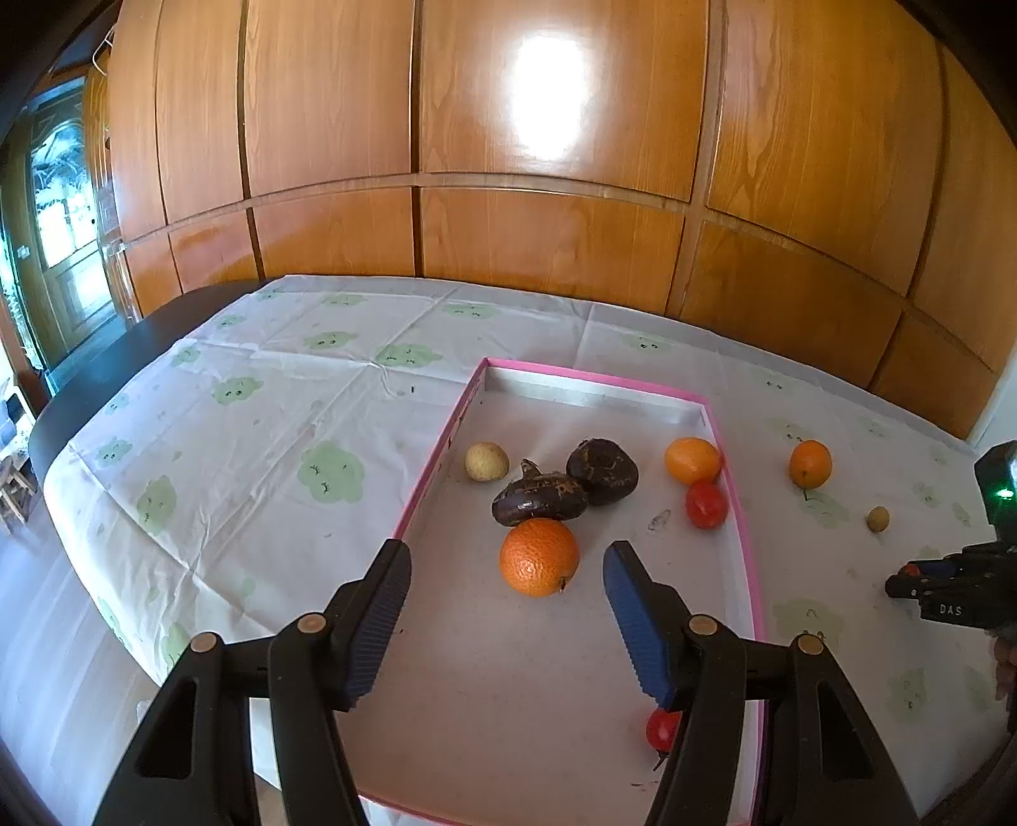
* **the small tan fruit at (x=485, y=462) width (real):** 3 cm
* **the pink-rimmed tray vs the small tan fruit at (x=485, y=462) closest:** the pink-rimmed tray
